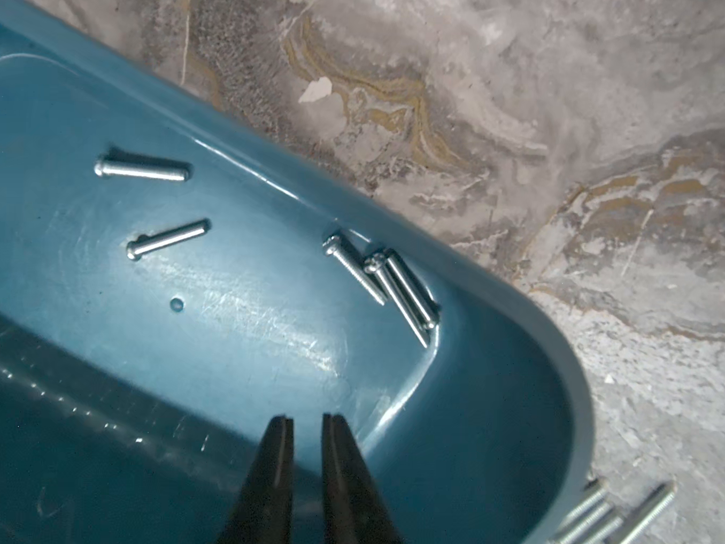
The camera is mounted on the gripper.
**Please tell me how far I should go up or down in the end effector's frame to center on the screw at (333,245).**
Up: 1.9 cm.

**Teleop check — nudging the hand 3 cm forward, would it still be short of the screw at (333,245)?**
Yes.

